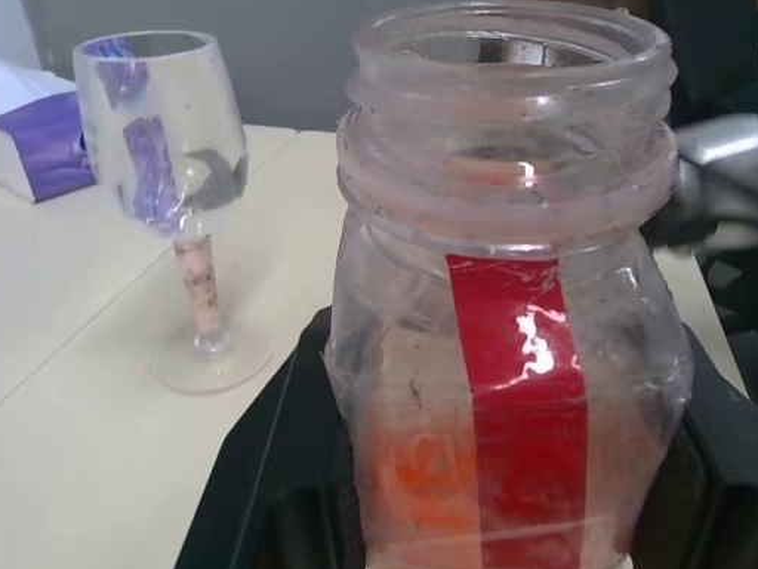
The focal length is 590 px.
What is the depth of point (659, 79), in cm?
6.1
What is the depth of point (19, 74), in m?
0.494
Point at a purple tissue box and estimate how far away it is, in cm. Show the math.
Pixel: (31, 145)
Edges: (22, 107), (42, 200)
Size in pixels = √((42 - 22)² + (200 - 107)²) = 95 px
True size ≈ 7.6 cm
Depth = focal length · true size / size in pixels = 590 · 7.6 / 95 = 47.2 cm
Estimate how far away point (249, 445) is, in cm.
6.2
